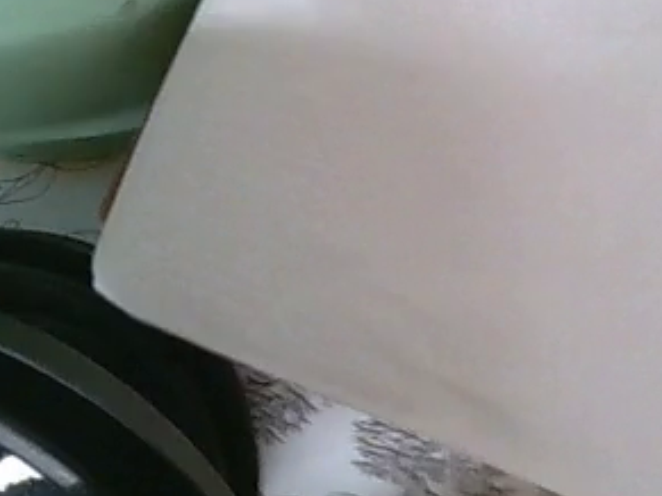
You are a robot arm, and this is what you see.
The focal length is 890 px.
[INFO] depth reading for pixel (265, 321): 11.8 centimeters
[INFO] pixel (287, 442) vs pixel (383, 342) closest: pixel (383, 342)
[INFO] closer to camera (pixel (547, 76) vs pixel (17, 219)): pixel (547, 76)
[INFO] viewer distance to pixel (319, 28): 12.5 centimeters
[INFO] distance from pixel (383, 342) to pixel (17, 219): 9.5 centimeters
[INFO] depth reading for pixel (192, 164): 11.9 centimeters
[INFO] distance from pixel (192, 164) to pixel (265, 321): 2.3 centimeters
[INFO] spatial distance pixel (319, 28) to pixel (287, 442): 8.7 centimeters
